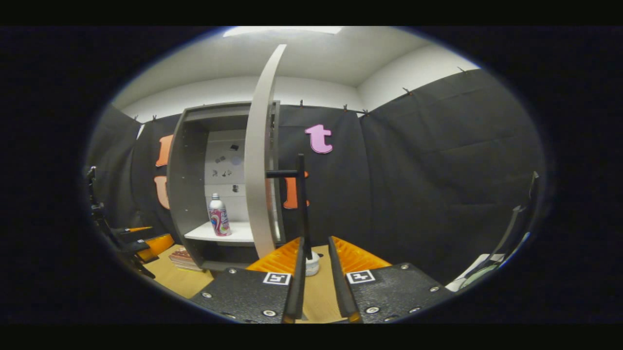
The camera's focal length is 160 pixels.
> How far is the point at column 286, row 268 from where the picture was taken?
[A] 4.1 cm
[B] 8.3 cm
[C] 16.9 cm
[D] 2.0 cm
B
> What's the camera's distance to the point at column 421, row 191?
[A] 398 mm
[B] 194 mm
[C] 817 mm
C
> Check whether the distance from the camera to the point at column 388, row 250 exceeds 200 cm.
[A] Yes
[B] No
B
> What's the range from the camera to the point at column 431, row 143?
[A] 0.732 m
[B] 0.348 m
A
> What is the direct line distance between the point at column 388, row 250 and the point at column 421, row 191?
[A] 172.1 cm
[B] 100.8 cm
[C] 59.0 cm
C
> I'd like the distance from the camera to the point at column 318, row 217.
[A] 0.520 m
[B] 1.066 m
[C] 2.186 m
B
